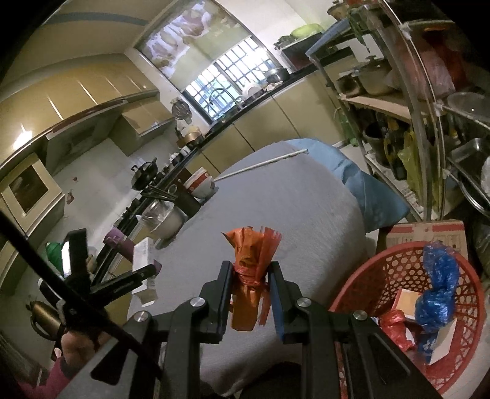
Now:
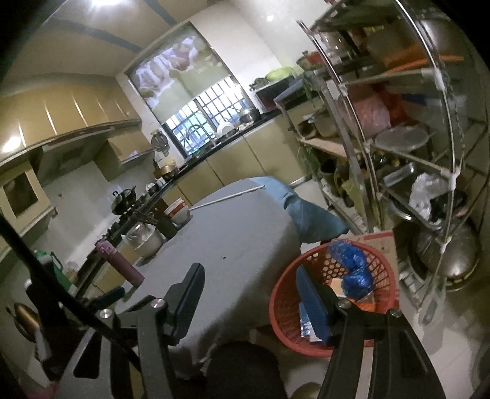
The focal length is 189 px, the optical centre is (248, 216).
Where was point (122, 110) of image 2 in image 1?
[136, 83]
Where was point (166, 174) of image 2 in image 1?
[190, 142]
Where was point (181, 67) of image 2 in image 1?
[195, 32]
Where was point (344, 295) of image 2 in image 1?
[413, 317]
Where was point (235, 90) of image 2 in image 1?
[258, 50]
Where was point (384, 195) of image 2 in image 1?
[452, 173]
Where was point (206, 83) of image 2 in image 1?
[225, 45]
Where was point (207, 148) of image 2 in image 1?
[233, 112]
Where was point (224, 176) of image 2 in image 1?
[252, 139]
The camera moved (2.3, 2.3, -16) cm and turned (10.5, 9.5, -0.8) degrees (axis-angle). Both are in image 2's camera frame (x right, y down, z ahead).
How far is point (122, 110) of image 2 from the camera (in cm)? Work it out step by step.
Match in image 1: (136, 83)
Lens distortion: too large to triangulate
Depth by eye ≈ 166.9 cm
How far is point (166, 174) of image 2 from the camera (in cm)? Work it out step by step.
Match in image 1: (190, 142)
Lens distortion: too large to triangulate
Depth by eye ≈ 212.9 cm
